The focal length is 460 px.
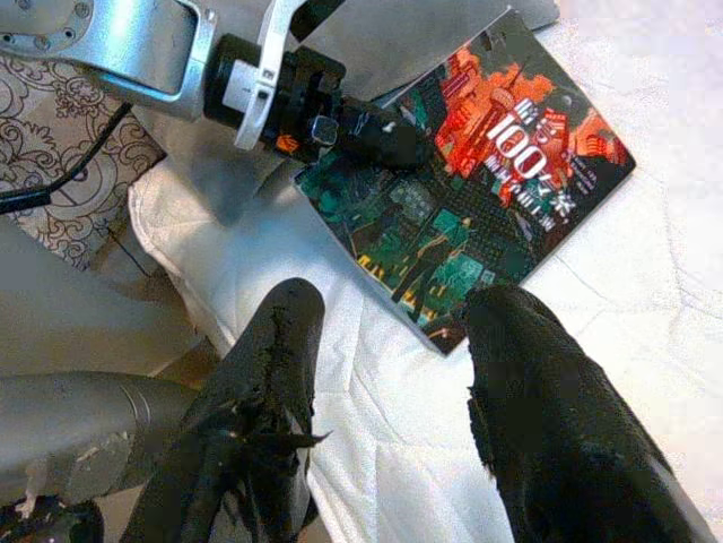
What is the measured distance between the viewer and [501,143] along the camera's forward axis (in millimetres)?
298

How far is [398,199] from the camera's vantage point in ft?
0.956

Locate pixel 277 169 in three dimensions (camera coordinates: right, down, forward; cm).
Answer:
(-7.0, -8.2, 38.1)

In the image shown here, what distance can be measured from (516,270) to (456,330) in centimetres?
5.4

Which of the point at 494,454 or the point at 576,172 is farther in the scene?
the point at 576,172

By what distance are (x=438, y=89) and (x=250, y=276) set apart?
0.627 feet

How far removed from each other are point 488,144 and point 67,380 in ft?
1.170

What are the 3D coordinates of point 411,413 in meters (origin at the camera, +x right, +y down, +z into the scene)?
(0.029, 0.082, 0.260)

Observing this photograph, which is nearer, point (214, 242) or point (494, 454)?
point (494, 454)

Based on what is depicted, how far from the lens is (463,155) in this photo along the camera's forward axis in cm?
29.6

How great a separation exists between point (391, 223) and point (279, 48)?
11.8cm

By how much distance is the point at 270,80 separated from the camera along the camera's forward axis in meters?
0.235

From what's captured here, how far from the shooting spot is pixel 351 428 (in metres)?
0.276

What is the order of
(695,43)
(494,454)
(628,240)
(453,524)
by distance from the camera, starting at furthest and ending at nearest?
(695,43) > (628,240) > (453,524) > (494,454)

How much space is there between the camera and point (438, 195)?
0.292 metres

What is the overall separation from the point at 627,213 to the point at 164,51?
0.286 meters

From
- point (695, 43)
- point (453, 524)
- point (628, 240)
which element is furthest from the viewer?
point (695, 43)

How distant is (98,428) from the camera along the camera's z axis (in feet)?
1.117

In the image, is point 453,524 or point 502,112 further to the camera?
point 502,112

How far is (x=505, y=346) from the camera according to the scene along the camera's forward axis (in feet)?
0.261

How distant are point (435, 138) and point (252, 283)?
0.559ft

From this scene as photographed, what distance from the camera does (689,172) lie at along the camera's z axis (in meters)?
0.307

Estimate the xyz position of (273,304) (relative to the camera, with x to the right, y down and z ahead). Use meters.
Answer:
(-0.017, 0.007, 0.088)
